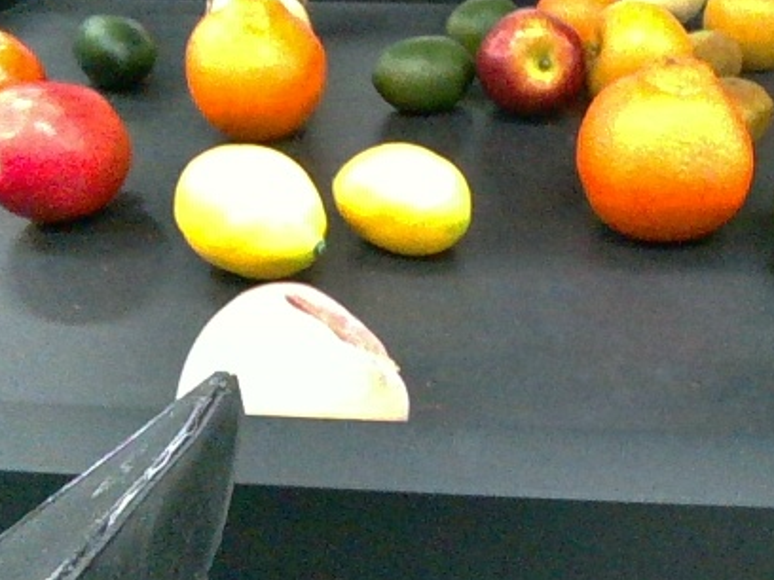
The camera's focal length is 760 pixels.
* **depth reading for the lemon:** 15 inches.
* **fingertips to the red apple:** 16 inches.
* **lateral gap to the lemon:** Left 5 inches.
